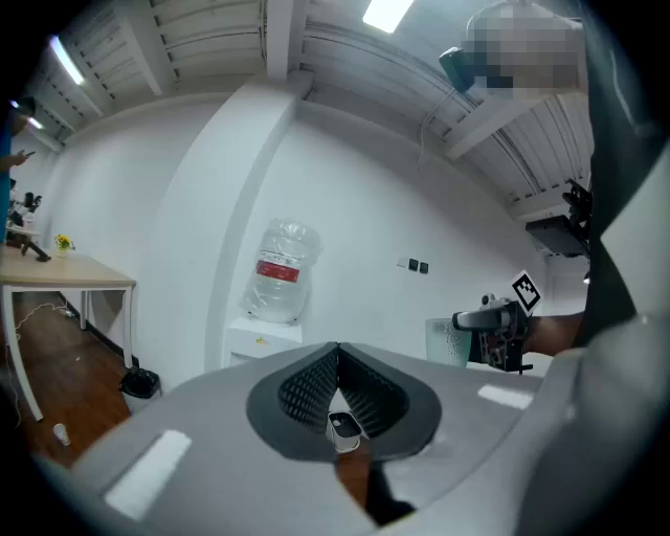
**Question:** Point to the dispenser, then give the depth in mm.
**Answer:** (263,340), 545 mm

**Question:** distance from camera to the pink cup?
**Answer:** There isn't a pink cup in this view.

**Question:** The surface at (469,206) — depth?
**Answer:** 1651 mm

**Question:** Need depth of the surface at (267,327) from the camera.
**Answer:** 610 mm

**Question:** Please tell me the depth of the cup located at (445,340) as seen from the camera.
**Answer:** 211 mm

